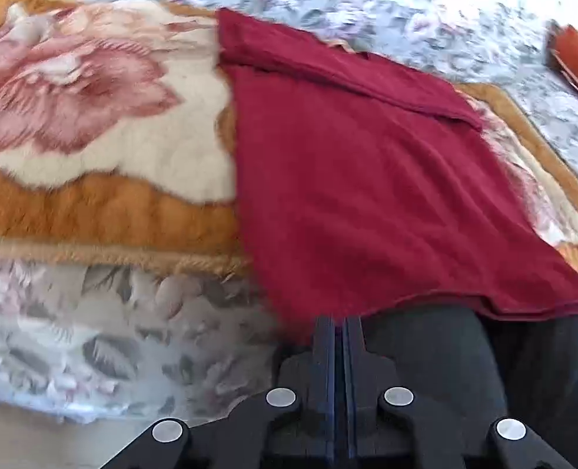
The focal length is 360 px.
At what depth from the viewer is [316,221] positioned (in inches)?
9.47

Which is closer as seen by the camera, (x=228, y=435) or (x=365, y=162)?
(x=228, y=435)

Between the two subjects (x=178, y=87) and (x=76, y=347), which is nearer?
(x=76, y=347)

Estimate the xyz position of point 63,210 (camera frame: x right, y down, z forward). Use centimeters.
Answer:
(-15.2, -1.7, 20.9)

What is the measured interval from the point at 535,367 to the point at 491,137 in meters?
0.414

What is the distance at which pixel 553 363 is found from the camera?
0.224 m

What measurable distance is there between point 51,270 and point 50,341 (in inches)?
2.12

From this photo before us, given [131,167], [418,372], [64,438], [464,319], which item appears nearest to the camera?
[418,372]

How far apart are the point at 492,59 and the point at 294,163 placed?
660mm

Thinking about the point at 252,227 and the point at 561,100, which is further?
the point at 561,100

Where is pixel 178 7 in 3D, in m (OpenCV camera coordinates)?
(-0.187, -0.359, 0.477)

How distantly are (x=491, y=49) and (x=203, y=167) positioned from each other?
2.358 ft

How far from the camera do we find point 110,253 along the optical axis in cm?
21.4

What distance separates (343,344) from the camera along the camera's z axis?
101mm

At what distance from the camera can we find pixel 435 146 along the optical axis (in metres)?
0.392

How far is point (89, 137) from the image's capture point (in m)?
0.244

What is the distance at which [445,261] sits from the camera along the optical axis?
0.235m

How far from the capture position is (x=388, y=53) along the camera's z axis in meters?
0.620

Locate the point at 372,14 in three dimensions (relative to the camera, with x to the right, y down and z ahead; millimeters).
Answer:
(142, -408, 566)

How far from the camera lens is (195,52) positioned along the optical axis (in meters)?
0.385

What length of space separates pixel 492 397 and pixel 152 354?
0.229 m

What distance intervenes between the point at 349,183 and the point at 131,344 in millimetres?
207

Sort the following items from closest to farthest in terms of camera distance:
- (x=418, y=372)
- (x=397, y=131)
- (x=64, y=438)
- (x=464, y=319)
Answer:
(x=418, y=372), (x=464, y=319), (x=397, y=131), (x=64, y=438)
